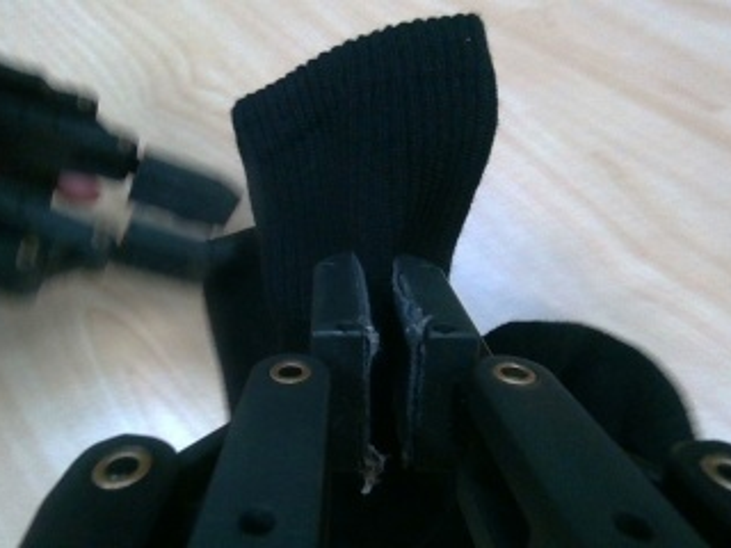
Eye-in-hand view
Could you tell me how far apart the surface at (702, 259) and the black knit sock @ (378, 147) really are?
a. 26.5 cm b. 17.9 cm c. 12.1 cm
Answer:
b.
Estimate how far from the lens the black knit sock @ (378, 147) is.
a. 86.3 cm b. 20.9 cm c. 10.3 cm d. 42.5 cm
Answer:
c.
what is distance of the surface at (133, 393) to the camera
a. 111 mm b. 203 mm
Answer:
b.
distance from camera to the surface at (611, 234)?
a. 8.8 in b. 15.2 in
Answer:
a.
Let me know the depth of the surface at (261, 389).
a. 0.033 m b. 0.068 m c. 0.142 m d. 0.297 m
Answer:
b.
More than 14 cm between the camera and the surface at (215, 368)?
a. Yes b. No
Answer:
a.
